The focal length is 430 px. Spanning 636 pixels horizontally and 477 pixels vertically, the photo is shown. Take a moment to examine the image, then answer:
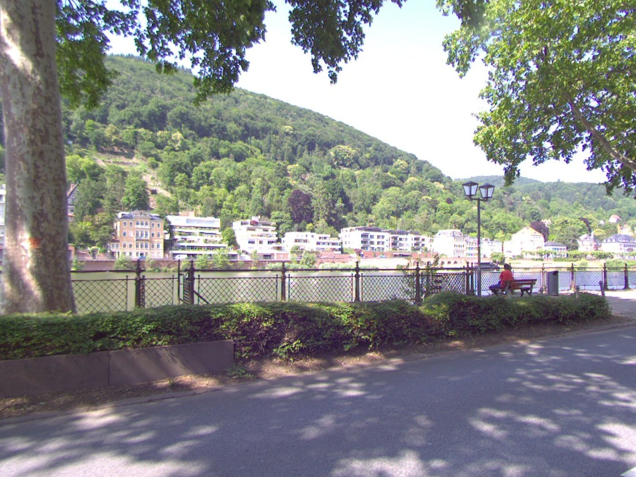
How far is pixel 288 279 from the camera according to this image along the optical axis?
1078cm

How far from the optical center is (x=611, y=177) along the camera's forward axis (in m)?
30.6

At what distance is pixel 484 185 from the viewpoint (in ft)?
46.1

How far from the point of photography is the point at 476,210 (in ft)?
45.7

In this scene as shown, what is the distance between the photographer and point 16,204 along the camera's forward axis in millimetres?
5853

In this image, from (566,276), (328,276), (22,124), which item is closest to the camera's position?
(22,124)

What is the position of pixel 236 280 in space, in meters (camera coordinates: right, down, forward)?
(-1.90, 0.95, 10.07)

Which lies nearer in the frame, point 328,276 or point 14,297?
point 14,297

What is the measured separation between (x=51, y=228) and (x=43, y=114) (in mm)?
1502

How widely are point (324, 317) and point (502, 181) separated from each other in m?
22.2

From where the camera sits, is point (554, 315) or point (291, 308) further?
point (554, 315)

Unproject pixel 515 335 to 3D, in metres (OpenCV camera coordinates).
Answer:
(3.84, 1.82, 8.32)

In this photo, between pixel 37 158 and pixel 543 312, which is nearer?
pixel 37 158

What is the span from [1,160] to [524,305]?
9.41 meters

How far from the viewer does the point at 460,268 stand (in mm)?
14339

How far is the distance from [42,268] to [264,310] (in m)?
3.11

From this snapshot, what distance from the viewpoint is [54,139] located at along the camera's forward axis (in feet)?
20.0

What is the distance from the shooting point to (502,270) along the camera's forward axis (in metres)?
15.2

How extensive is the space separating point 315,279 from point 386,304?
4443mm

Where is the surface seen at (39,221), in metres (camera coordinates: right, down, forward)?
(-3.83, -0.22, 5.96)

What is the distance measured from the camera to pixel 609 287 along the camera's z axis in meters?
20.1

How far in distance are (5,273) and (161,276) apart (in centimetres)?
440

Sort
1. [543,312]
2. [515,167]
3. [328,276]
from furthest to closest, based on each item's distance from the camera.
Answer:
[515,167]
[328,276]
[543,312]
